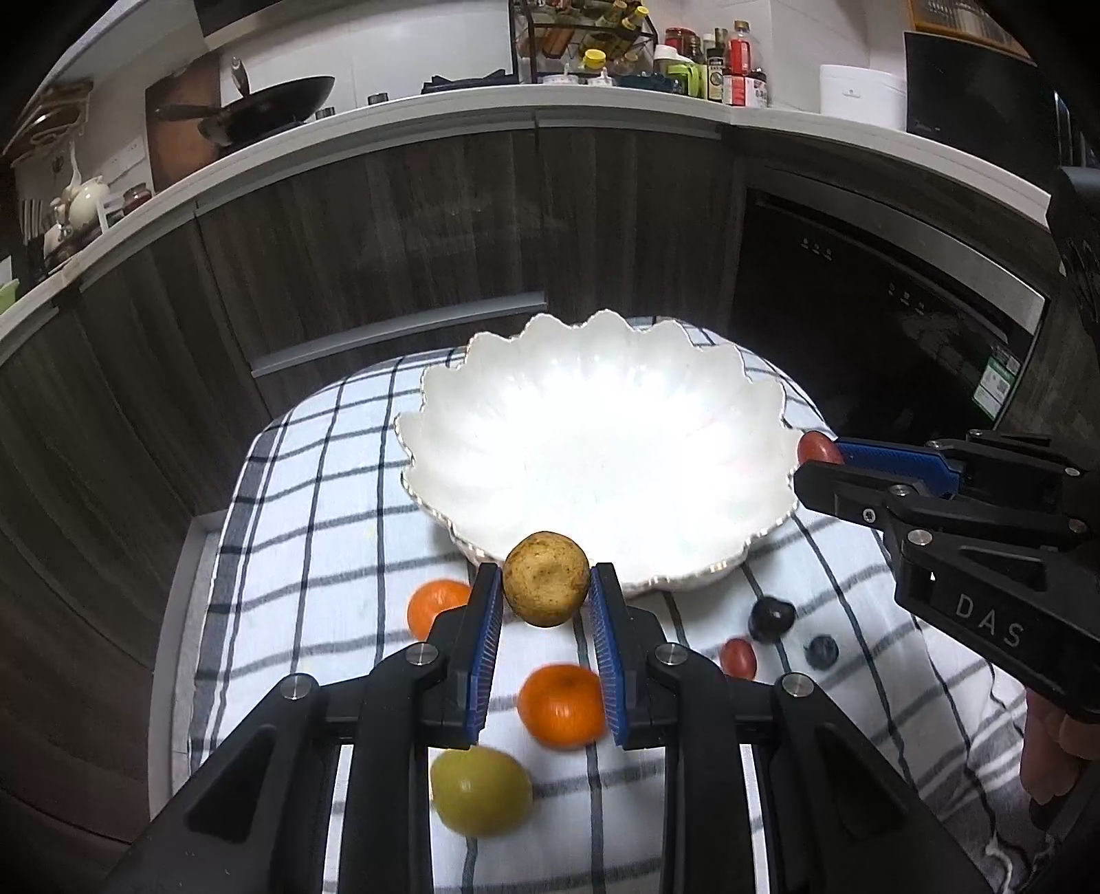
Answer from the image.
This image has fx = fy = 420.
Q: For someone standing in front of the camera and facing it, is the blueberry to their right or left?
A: left
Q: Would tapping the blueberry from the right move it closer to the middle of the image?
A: yes
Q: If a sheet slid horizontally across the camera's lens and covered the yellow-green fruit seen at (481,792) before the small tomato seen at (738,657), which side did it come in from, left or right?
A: left
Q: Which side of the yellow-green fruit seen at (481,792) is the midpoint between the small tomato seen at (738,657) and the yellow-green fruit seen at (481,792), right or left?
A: right
